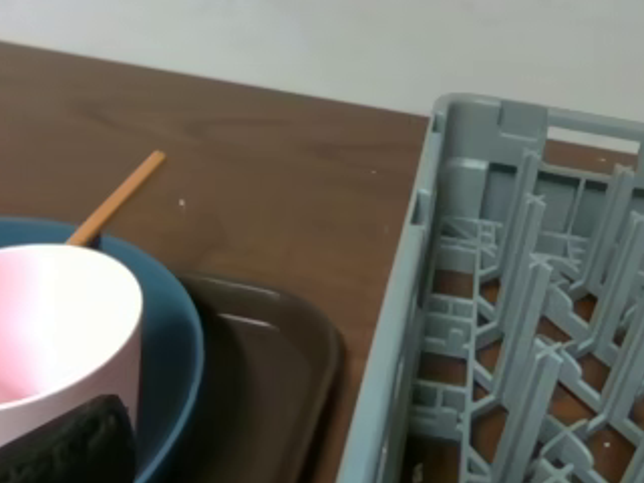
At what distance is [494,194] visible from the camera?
404 millimetres

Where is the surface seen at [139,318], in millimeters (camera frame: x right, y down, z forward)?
(-58, 25, 230)

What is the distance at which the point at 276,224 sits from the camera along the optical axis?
43.3 cm

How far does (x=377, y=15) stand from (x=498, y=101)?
0.213m

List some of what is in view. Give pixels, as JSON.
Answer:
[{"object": "chopstick", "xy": [109, 198]}]

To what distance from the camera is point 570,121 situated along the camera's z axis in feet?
1.210

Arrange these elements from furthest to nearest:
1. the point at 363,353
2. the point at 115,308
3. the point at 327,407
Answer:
the point at 363,353 > the point at 327,407 > the point at 115,308

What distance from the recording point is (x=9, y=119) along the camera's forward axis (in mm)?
528

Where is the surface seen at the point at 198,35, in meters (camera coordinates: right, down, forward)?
(-0.107, -0.183, 0.596)

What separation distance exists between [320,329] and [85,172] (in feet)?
0.731

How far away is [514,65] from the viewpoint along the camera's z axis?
531mm

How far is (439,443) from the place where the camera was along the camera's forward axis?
0.282 m

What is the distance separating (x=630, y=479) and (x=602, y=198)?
194 mm

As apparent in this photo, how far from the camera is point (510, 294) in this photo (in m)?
0.358

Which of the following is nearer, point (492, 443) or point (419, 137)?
point (492, 443)

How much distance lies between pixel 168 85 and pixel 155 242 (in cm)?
23.5

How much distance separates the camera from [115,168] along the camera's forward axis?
47.8cm

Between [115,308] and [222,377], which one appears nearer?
[115,308]
